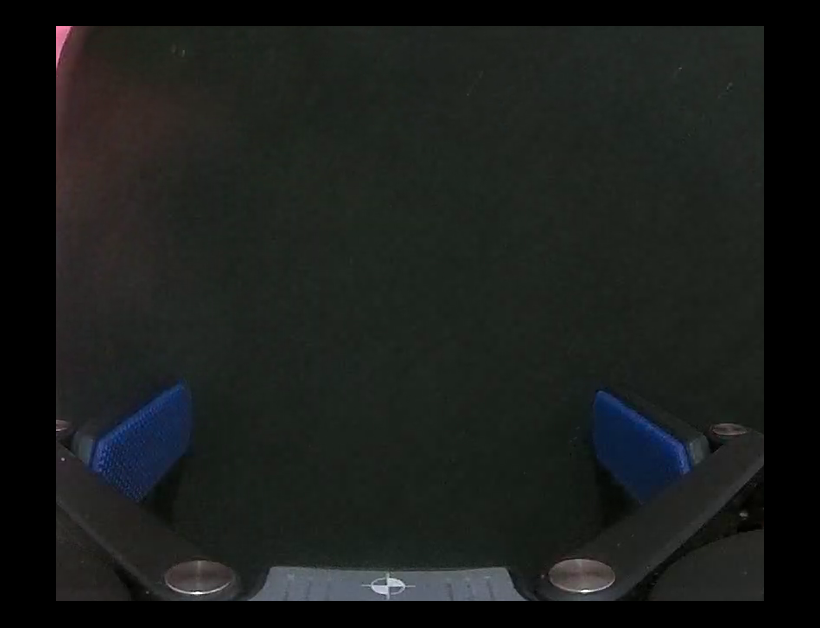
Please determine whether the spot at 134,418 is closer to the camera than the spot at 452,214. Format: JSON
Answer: {"value": true}
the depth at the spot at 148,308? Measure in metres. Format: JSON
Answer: {"value_m": 0.17}
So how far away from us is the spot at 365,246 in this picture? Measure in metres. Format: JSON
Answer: {"value_m": 0.18}
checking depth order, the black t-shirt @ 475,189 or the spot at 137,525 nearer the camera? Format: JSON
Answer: {"value": "spot at 137,525"}
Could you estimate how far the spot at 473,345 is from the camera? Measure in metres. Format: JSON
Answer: {"value_m": 0.17}
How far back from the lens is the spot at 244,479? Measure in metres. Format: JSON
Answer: {"value_m": 0.14}
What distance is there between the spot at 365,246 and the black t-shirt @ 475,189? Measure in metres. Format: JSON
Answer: {"value_m": 0.04}
